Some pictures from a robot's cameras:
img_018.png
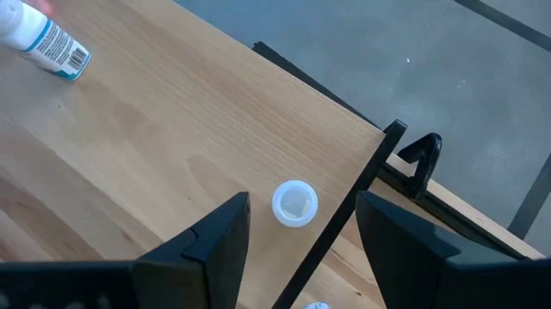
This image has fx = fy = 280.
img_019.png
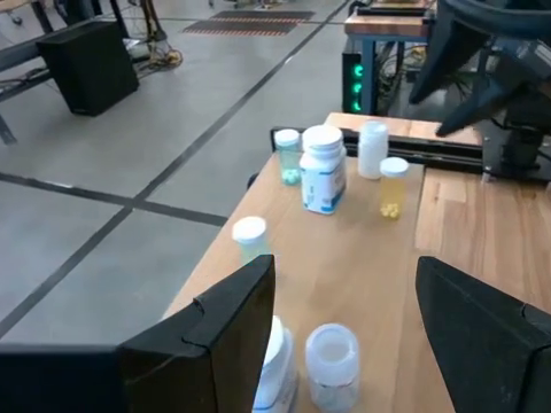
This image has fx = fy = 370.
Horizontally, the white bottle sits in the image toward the right.
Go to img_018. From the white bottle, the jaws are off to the right as seen in the photo.
